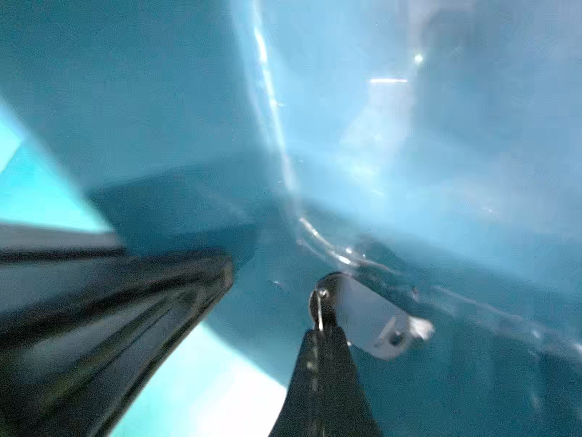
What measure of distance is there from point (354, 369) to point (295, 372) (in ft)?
0.058

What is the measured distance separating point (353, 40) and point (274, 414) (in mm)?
145

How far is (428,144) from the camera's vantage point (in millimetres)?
74

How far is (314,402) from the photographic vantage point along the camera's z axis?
6.3 centimetres

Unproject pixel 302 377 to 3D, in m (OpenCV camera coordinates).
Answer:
(0.004, 0.042, 0.071)

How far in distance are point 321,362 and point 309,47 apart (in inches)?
3.53

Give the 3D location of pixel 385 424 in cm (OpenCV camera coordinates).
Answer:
(3.2, 6.5, 8.2)

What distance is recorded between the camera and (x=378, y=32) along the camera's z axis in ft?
0.213

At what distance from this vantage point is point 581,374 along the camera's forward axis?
83 mm

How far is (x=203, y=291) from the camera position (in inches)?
3.69

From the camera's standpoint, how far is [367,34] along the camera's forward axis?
0.066 metres

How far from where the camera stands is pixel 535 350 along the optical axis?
0.086 meters

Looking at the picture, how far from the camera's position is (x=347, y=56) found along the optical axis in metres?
0.070

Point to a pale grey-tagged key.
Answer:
(368, 322)
